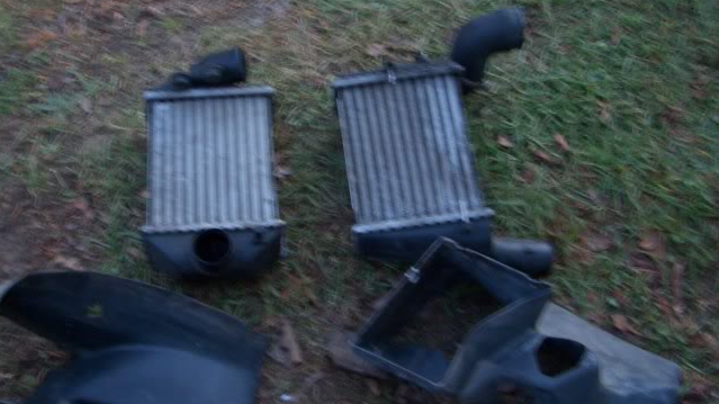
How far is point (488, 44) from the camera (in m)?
1.514
